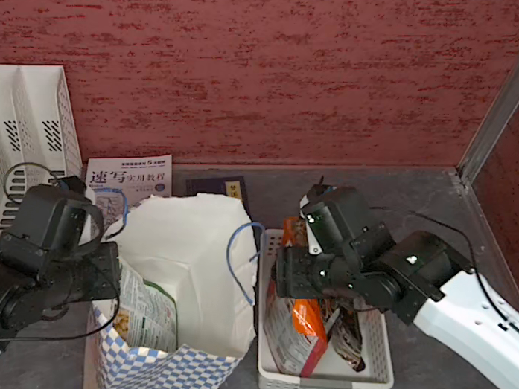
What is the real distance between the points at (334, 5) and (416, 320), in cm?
65.3
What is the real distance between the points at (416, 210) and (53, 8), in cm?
84.4
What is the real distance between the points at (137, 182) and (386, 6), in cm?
59.9
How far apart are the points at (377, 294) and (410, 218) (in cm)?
69.9
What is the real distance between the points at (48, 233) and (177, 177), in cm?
74.0
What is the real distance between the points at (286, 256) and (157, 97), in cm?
55.8
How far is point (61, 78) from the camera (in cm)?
102.3
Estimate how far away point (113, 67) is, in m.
1.068
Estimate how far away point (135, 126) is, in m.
1.184
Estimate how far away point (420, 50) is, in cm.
103.9
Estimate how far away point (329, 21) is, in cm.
98.7
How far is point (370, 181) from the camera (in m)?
1.216
